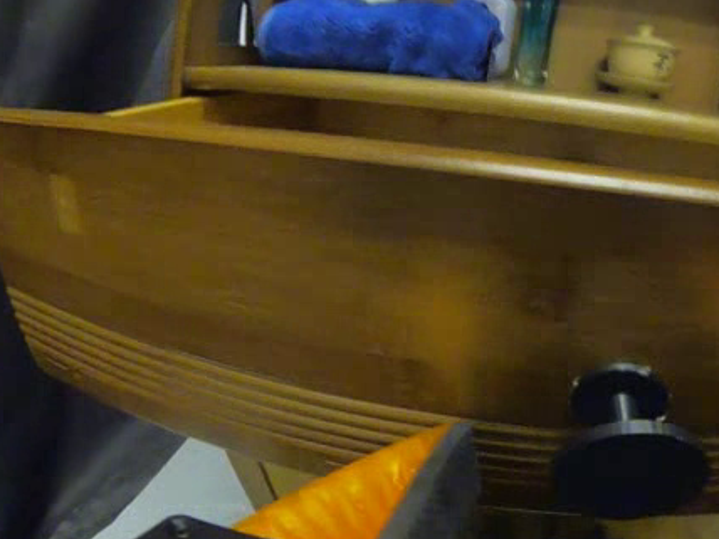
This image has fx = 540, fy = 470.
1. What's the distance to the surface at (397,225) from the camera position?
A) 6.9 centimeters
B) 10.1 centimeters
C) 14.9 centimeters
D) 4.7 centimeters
C) 14.9 centimeters
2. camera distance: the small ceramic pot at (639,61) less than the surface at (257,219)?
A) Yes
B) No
B) No
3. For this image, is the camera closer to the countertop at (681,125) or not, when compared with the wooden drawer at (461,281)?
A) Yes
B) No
B) No
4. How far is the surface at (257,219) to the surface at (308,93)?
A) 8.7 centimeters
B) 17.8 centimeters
B) 17.8 centimeters
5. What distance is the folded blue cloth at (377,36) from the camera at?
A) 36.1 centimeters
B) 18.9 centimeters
A) 36.1 centimeters
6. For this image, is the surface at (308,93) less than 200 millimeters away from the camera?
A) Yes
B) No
B) No
